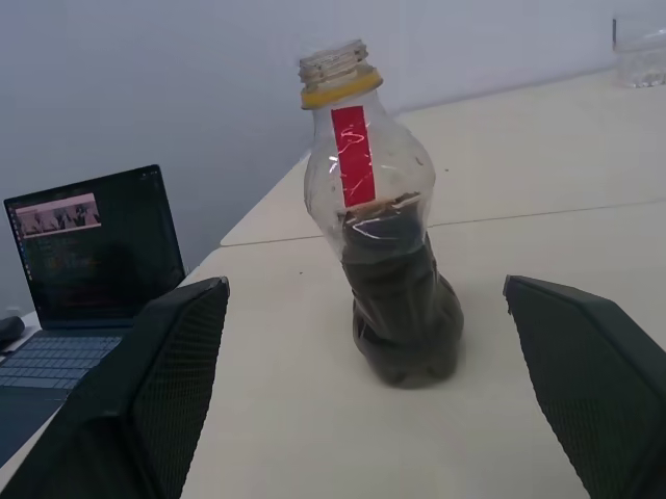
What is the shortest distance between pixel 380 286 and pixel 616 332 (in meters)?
0.102

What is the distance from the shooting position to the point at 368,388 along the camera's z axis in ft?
0.638

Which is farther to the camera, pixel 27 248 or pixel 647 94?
pixel 27 248

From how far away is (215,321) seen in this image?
9.2 centimetres

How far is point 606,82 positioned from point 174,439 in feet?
2.028

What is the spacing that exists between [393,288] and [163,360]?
113 mm

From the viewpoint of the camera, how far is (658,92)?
42.4cm

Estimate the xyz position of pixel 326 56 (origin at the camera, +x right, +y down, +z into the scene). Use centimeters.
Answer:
(-0.2, -6.9, 14.6)

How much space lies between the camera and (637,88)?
0.446 meters

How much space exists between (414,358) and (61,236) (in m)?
0.630

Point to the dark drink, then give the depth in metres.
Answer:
(400, 312), 0.170 metres

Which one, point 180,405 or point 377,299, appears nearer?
point 180,405

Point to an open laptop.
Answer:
[95, 261]

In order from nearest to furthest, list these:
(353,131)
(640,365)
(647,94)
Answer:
(640,365) → (353,131) → (647,94)

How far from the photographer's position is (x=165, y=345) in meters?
0.066

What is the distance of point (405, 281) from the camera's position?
164 millimetres

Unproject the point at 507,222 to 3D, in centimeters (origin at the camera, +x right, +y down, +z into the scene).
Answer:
(12.1, -2.0, 28.5)

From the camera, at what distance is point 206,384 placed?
0.275ft

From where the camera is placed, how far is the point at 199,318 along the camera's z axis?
3.20 inches
